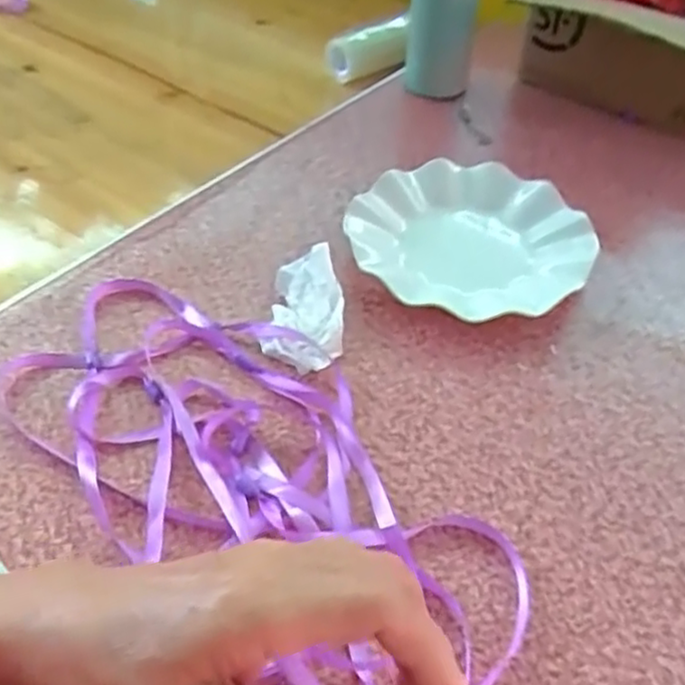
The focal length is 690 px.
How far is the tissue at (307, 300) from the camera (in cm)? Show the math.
Endpoints: (313, 246), (307, 372)
Actual size ≈ 8.9 cm
Size in pixels = √((313 − 307)² + (372 − 246)²) = 126 px
Distance from the camera = focal length × actual size ÷ size in pixels = 690 × 8.9 ÷ 126 = 48.7 cm
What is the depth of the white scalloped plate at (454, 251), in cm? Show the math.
Endpoints: (347, 205), (589, 274)
Actual size ≈ 19.7 cm
Size in pixels = √((589 − 347)² + (274 − 205)²) = 252 px
Distance from the camera = focal length × actual size ÷ size in pixels = 690 × 19.7 ÷ 252 = 53.9 cm
